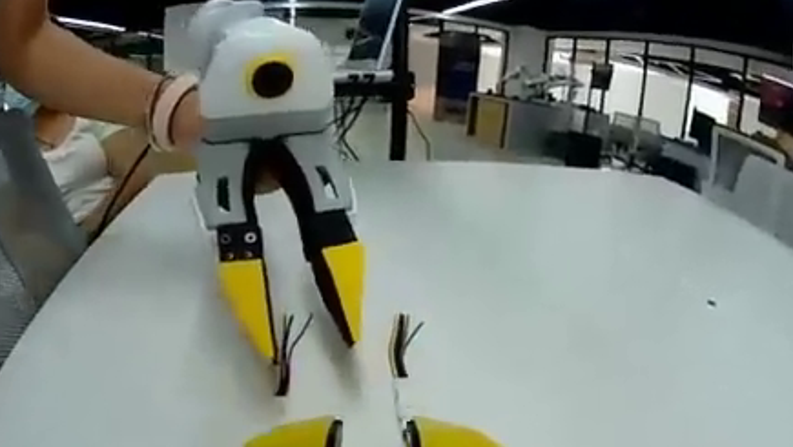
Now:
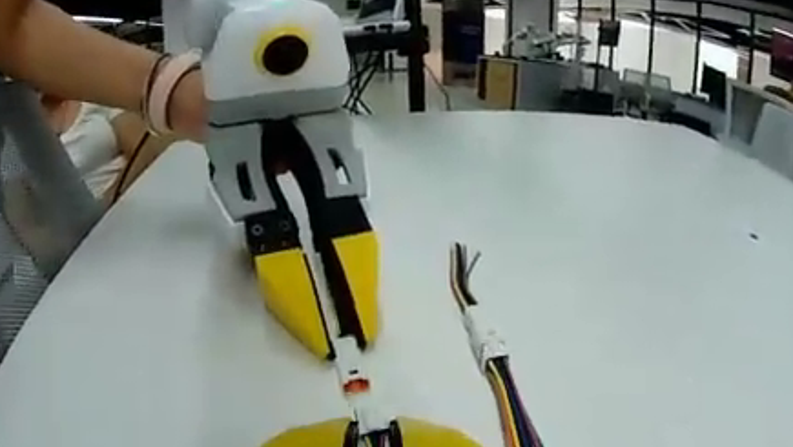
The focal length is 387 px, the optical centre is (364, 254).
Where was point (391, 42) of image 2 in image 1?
[374, 90]
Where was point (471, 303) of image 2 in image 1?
[401, 375]
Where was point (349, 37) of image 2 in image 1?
[335, 82]
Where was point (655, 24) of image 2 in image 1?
[648, 68]
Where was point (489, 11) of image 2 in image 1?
[485, 48]
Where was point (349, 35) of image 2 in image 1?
[335, 81]
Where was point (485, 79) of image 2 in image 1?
[476, 117]
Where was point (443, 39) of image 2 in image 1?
[438, 74]
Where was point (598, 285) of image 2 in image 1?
[530, 357]
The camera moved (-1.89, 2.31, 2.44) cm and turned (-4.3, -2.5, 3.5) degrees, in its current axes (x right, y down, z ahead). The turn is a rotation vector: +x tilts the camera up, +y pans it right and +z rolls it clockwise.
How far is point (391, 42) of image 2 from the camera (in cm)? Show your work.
Match in image 1: (374, 90)
Lens distortion: too large to triangulate
Depth: about 57.2 cm
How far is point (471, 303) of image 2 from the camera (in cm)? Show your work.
Match in image 1: (401, 375)
Lens distortion: small
With the camera's turn undone = (401, 375) rotated by (4.3, 2.5, -3.5) degrees = (424, 341)
Parallax in x = 424 - 471 = -47 px
Pixels from centre = 424 - 364 = 60 px
Depth = (focal length * move right - pixels from centre * move ahead) / parallax = (387 * (-1.89) - 60 * 2.44) / (-47) = (-731.43 - 146.4) / (-47) = -877.83 / (-47) = 18.7 cm
